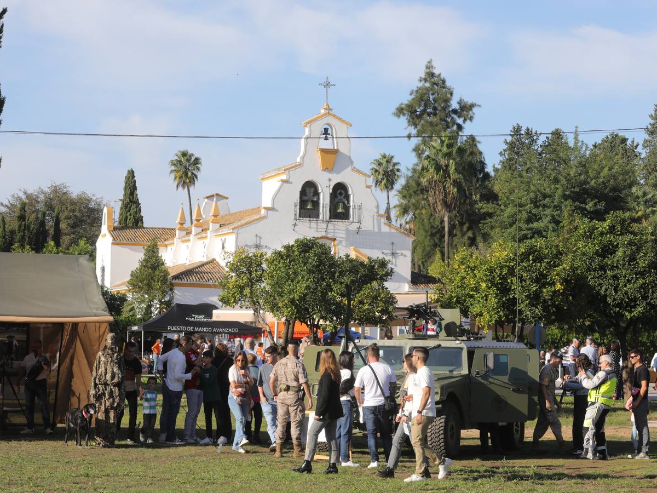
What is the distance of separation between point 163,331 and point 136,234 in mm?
43203

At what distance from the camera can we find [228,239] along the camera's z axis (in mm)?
59026

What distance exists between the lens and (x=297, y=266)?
4277cm

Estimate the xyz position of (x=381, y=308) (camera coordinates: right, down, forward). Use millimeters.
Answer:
(2408, 2803, 41472)

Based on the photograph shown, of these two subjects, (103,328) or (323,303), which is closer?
(103,328)

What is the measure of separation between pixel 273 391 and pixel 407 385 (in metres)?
2.70

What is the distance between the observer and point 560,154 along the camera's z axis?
48.9m

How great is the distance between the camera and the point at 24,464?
11880 mm

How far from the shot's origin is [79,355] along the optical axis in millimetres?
16309

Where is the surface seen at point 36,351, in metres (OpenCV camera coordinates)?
(-4.98, 1.80, 15.77)

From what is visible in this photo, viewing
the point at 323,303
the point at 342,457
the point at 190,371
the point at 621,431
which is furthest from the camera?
the point at 323,303

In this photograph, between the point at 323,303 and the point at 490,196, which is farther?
the point at 490,196

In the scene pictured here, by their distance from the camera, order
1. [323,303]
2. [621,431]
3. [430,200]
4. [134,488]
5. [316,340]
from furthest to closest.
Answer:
[430,200] → [323,303] → [316,340] → [621,431] → [134,488]

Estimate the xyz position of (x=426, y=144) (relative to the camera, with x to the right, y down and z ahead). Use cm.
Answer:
(690, -717, 6454)

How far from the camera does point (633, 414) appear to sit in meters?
13.8

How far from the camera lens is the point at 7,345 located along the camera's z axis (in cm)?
1730

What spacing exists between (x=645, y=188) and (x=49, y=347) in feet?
173

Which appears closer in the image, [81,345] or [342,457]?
[342,457]

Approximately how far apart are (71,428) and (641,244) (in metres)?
18.0

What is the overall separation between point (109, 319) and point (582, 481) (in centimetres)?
785

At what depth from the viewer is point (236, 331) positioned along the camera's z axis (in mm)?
31716

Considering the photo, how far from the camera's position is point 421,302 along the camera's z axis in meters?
52.3

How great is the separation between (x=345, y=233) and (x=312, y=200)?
3004 mm
